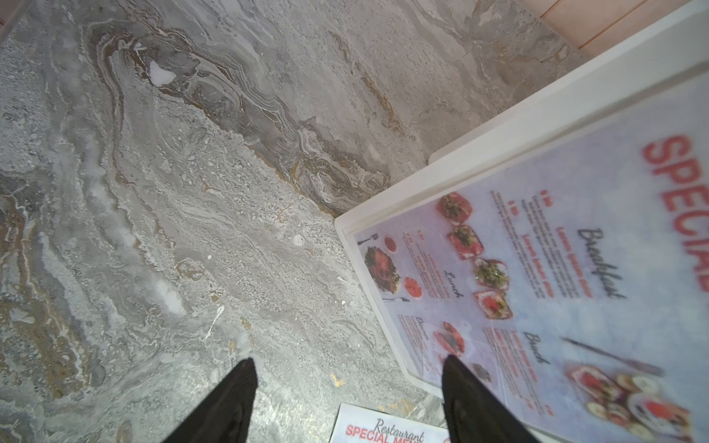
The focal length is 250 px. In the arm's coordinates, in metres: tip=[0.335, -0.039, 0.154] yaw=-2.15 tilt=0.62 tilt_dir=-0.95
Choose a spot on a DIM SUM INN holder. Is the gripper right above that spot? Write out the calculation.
DIM SUM INN holder: pixel (641, 67)
Going straight down, the gripper lands at: (310, 301)
Gap right in the image ≈ 0.072 m
Gap up in the image ≈ 0.090 m
Image right, in the arm's axes = (cos(yaw), sin(yaw)) = (cos(-2.15), sin(-2.15)) = (-0.547, -0.837)
Image up, in the arm's axes = (-sin(yaw), cos(yaw)) = (0.837, -0.547)
Move = gap right · image right + gap up · image up = 0.072 · (-0.547, -0.837) + 0.090 · (0.837, -0.547) = (0.036, -0.109) m
New position = tip + move = (0.335, -0.039) + (0.036, -0.109) = (0.371, -0.148) m
Length of the move = √(0.036² + (-0.109)²) = 0.115 m
Lined up (within 0.02 m)? 0.115 ≥ 0.02, so no
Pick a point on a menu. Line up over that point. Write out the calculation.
Menu: pixel (543, 274)
Going straight down, the gripper lands at: (310, 301)
Gap right in the image ≈ 0.084 m
Gap up in the image ≈ 0.032 m
Image right, in the arm's axes = (cos(yaw), sin(yaw)) = (cos(-2.15), sin(-2.15)) = (-0.547, -0.837)
Image up, in the arm's axes = (-sin(yaw), cos(yaw)) = (0.837, -0.547)
Move = gap right · image right + gap up · image up = 0.084 · (-0.547, -0.837) + 0.032 · (0.837, -0.547) = (-0.019, -0.088) m
New position = tip + move = (0.335, -0.039) + (-0.019, -0.088) = (0.316, -0.127) m
Length of the move = √((-0.019)² + (-0.088)²) = 0.090 m
Already lined up (within 0.02 m)? 0.090 ≥ 0.02, so no
